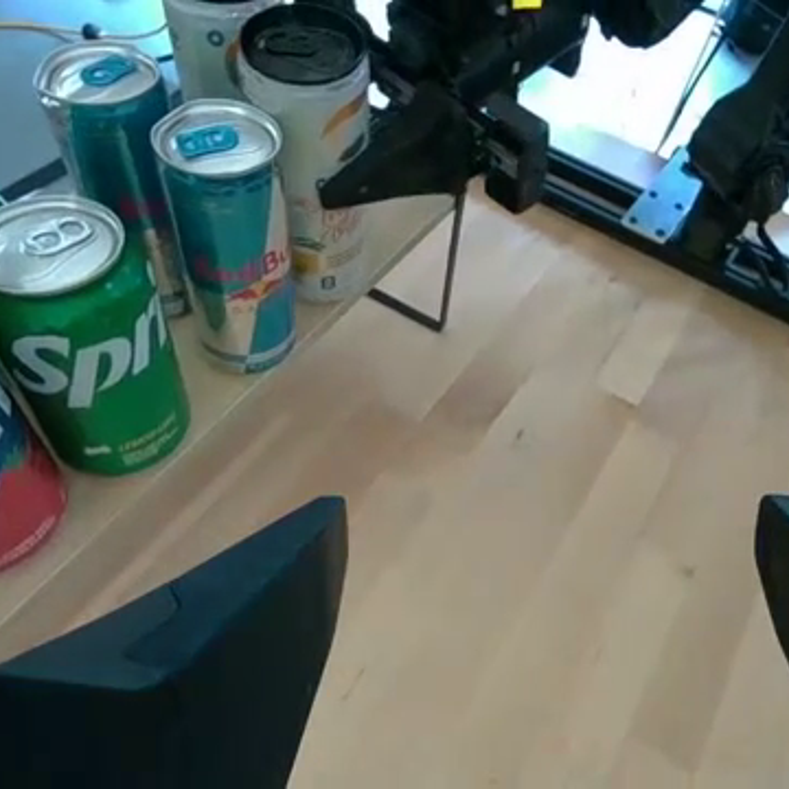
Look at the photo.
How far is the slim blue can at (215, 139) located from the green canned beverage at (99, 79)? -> 2.7 inches
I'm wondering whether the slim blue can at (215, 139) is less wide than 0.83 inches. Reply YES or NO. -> NO
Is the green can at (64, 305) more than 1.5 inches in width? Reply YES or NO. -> YES
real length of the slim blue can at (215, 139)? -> 5.4 inches
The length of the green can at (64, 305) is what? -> 5.0 inches
